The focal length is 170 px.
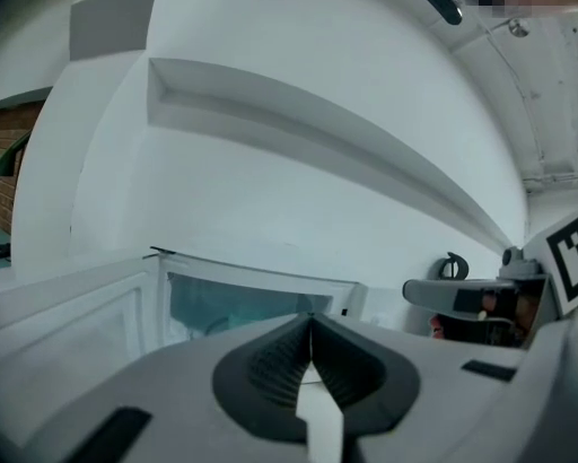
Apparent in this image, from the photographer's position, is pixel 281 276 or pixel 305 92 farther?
pixel 305 92

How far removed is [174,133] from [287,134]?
1.235 ft

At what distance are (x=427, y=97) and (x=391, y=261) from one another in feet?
2.646

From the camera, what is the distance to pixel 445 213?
0.760 metres

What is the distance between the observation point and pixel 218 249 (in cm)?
51.4

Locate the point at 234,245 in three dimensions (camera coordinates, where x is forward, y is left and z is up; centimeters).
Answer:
(52.5, 17.0, -4.4)

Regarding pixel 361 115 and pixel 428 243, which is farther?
pixel 428 243

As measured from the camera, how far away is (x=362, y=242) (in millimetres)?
627

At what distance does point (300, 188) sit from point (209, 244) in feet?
1.128

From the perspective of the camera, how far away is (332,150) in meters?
0.586

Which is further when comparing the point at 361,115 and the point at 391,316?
the point at 361,115

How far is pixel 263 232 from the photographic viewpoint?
0.543 m

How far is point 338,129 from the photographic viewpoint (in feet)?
1.757

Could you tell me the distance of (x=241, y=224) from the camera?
528mm

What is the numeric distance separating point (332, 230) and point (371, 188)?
0.838 ft

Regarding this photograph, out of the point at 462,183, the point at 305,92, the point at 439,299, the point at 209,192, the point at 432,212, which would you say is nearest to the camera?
the point at 439,299

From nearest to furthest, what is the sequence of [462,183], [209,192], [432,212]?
[209,192] → [462,183] → [432,212]

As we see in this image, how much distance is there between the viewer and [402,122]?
1.534ft

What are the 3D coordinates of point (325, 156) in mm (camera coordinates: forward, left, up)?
(581, -129, 277)

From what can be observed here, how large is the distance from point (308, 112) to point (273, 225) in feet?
1.279

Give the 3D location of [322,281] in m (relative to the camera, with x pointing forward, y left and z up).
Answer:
(0.284, -0.056, -0.088)

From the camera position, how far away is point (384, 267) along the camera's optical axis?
656 millimetres

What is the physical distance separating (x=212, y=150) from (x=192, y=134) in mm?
92
